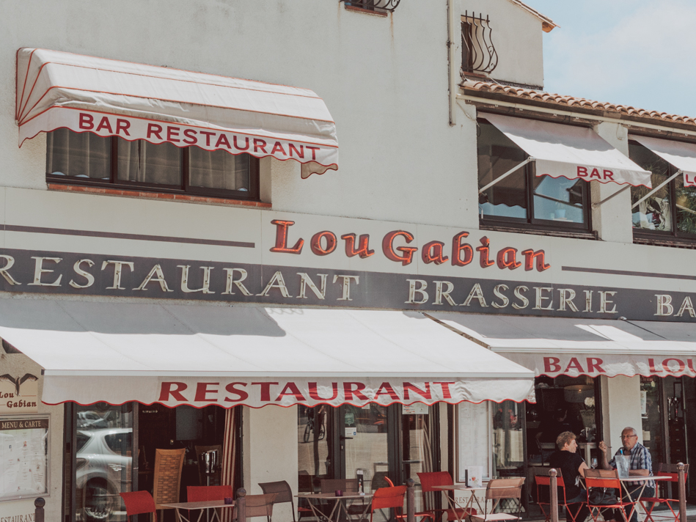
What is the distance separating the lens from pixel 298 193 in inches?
535

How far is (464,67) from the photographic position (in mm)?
19977

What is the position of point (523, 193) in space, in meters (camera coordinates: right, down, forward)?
(2.42, -0.94, 16.17)

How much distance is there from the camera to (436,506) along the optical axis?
14.8m

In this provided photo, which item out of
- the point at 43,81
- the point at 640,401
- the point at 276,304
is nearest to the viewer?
the point at 43,81

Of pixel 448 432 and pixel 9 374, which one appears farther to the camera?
pixel 448 432

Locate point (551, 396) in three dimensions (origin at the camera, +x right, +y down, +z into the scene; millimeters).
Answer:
(2825, 1868, 16465)

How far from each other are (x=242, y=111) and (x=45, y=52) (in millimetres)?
2135

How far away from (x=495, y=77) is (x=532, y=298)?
25.9ft

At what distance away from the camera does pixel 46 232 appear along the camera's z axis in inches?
460

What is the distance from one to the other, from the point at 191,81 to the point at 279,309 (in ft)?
9.12

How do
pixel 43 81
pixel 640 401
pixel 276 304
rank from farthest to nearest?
pixel 640 401
pixel 276 304
pixel 43 81

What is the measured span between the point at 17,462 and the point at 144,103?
12.0 ft

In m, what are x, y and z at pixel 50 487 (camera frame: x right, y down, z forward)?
(-2.89, 2.19, 11.37)

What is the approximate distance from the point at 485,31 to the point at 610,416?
8.16 m

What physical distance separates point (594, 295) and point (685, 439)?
3067 millimetres

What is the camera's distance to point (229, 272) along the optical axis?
12.9 meters

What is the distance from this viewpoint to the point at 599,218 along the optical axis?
16748 millimetres

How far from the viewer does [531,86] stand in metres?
23.2

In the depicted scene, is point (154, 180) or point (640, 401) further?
point (640, 401)

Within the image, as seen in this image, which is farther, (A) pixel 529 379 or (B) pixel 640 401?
(B) pixel 640 401

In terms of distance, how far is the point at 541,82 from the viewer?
2352cm

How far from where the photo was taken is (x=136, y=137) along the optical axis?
11482 millimetres
